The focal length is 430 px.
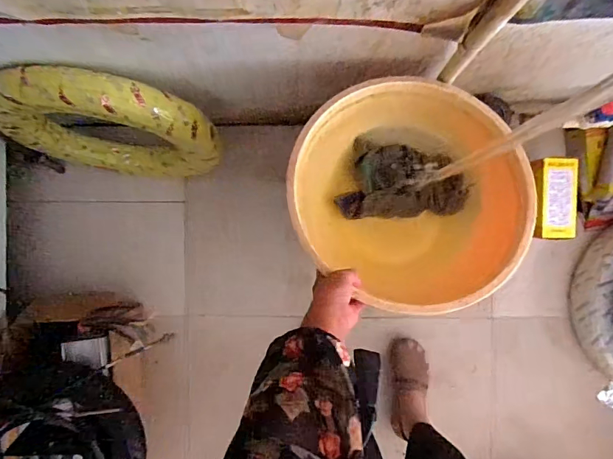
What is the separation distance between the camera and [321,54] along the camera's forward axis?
2.302 ft

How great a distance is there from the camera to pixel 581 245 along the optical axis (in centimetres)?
121.1

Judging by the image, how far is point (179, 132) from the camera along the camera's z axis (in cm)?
80.6

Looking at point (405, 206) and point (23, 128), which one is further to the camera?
point (23, 128)

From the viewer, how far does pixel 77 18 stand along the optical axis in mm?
532

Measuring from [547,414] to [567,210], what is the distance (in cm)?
67.4

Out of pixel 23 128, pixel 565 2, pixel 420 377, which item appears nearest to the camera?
pixel 565 2

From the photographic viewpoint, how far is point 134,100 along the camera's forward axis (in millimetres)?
718

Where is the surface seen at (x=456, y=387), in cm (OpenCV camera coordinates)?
(38.2, 40.6, 112.6)

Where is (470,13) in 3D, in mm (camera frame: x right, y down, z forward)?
(195, -257, 525)

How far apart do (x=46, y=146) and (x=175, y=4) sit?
0.669m

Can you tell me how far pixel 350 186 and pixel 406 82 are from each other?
198 millimetres

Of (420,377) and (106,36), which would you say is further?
(420,377)

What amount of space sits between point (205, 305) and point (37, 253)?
1.543ft

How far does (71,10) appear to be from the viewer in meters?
0.515

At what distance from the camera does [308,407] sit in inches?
14.53

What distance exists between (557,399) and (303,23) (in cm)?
131.2

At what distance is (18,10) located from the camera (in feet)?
1.713

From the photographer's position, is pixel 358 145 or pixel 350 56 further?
pixel 358 145

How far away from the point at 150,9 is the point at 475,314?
102.9cm

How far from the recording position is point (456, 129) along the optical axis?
741 mm

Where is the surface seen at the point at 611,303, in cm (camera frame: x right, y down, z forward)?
(74.6, 18.2, 109.7)

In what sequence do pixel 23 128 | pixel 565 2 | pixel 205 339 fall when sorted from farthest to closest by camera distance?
pixel 205 339 > pixel 23 128 > pixel 565 2
